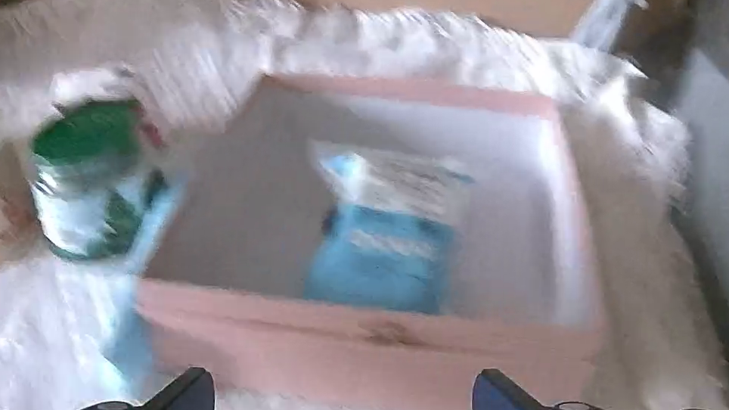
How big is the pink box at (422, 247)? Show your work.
Actual span ≈ 19.5 cm
Endpoints: (175, 213), (596, 271)
Apparent span = √((596 - 175)² + (271 - 213)²) = 425 px
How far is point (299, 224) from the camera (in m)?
0.345
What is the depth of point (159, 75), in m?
0.410
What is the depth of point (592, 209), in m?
0.338
